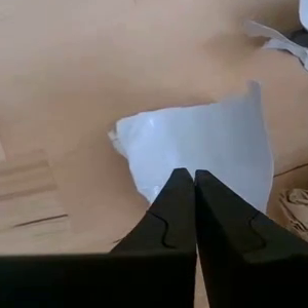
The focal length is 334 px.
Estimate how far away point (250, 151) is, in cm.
16.2
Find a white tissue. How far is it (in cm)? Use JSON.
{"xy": [203, 150], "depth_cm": 16.0}
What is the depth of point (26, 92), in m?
0.14
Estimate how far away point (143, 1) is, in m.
0.15
